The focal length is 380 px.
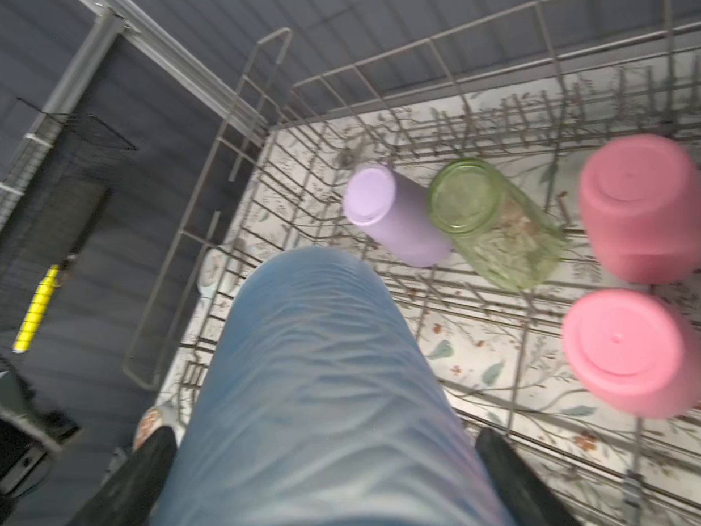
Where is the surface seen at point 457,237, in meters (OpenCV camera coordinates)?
(0.082, -0.020, 0.302)

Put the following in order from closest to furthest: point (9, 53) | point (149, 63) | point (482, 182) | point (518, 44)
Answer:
point (482, 182) → point (518, 44) → point (9, 53) → point (149, 63)

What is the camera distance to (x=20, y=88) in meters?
0.59

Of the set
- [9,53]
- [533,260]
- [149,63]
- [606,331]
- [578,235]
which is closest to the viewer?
[606,331]

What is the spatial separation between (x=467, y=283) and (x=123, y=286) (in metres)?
0.67

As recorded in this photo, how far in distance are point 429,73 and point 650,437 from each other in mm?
518

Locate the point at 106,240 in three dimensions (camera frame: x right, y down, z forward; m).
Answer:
(-0.483, -0.043, 0.723)

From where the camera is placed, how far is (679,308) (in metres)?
0.35

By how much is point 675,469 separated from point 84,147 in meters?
0.88

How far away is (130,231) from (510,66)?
0.74 meters

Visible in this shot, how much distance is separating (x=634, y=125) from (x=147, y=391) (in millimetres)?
935

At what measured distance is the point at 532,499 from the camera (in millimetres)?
75

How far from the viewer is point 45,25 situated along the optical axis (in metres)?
0.60

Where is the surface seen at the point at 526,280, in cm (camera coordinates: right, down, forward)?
(16.2, 1.3, 36.9)

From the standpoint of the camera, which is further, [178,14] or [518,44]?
[178,14]

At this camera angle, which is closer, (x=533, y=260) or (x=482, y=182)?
(x=482, y=182)

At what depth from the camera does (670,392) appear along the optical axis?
0.23 m

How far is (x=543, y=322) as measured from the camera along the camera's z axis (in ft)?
1.32

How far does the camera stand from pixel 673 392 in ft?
0.77

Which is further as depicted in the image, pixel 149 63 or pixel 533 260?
pixel 149 63

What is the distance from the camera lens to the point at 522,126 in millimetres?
496

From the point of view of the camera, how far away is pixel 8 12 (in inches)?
22.20

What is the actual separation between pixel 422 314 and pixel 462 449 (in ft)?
1.32
